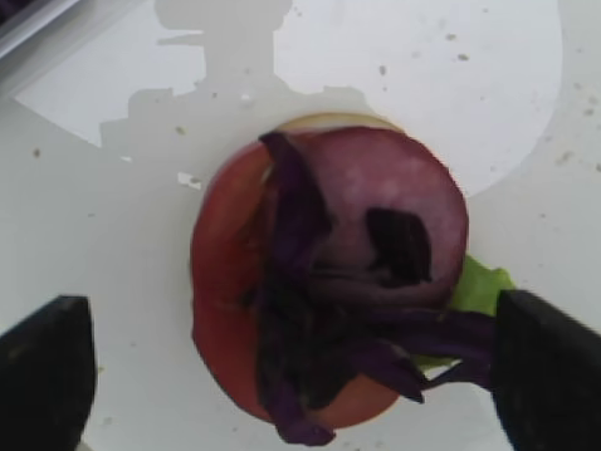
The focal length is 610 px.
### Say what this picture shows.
It shows a close-up of a stack of red round slices topped with dark purple shreds on a light surface, with dark gripper fingers at the sides.

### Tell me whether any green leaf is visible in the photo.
Yes, some green leaf is visible.

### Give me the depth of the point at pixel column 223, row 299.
7.0 inches

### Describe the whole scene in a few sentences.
A stack of food, with round red slices and strips of dark purple shredded vegetable on top, sits on a pale, speckled surface. A bit of green leaf sticks out from under the stack on the right. Dark, blurry gripper fingers show at the lower left and right edges.

